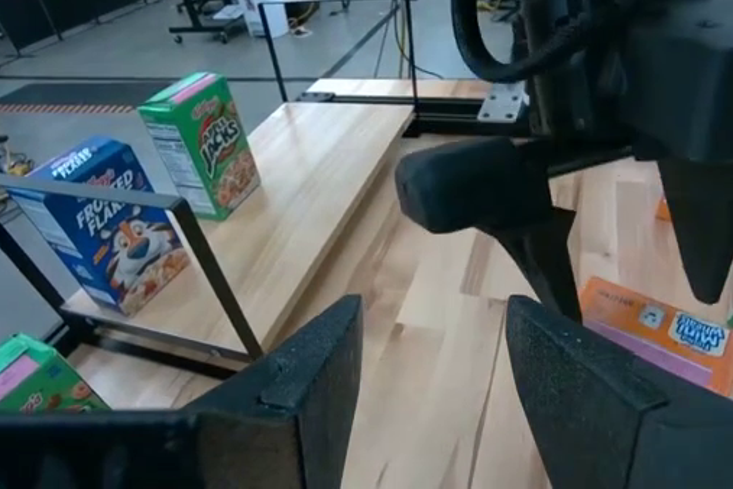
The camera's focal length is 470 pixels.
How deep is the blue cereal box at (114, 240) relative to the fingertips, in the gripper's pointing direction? 22.7 cm along the approach axis.
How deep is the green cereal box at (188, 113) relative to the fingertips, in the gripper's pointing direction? 31.6 cm along the approach axis.
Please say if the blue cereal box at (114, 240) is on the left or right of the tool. Going by the photo, left.
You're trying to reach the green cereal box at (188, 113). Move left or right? My answer: left.
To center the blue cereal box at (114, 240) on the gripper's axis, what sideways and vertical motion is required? You'd move 21.8 cm to the left and 6.9 cm down.
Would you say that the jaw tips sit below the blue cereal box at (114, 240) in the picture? Yes.
